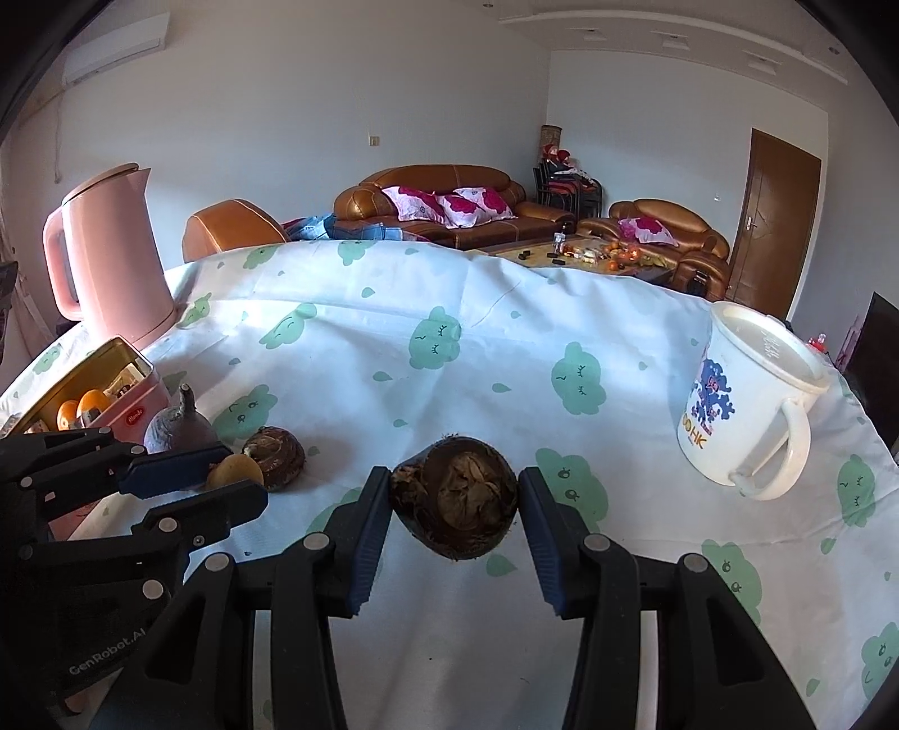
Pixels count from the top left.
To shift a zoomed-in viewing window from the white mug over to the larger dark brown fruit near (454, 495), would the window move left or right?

left

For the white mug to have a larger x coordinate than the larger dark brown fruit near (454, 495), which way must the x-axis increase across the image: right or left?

right

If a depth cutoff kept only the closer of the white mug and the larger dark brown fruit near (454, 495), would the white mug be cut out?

yes

